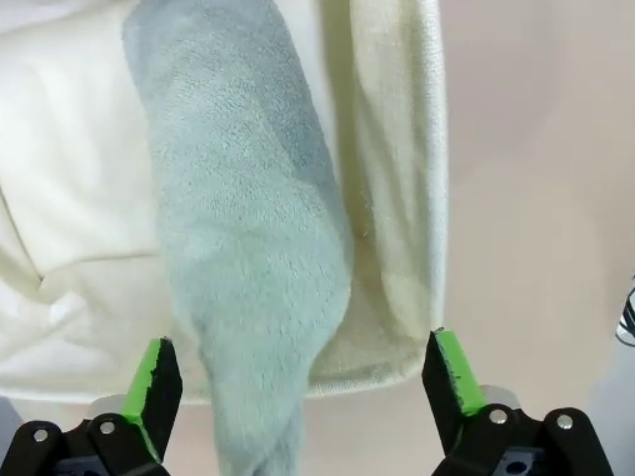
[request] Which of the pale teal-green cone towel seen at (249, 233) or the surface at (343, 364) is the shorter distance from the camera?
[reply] pale teal-green cone towel seen at (249, 233)
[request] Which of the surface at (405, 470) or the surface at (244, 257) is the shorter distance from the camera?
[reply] surface at (244, 257)
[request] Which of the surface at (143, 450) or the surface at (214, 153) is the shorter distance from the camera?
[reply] surface at (143, 450)
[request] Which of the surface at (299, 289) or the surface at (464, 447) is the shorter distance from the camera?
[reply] surface at (464, 447)
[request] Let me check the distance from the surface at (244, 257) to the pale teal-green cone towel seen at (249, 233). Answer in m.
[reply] 0.010
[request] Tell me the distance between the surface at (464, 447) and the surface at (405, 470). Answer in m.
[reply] 0.463
